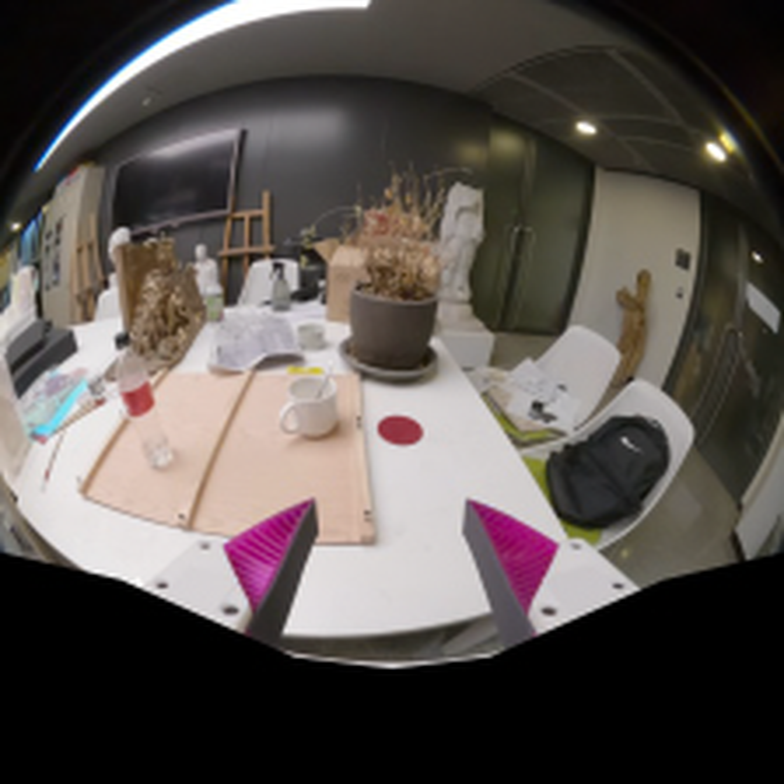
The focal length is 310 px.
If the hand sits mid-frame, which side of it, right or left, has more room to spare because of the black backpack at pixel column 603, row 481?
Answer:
left
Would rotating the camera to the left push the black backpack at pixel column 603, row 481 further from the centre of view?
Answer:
yes
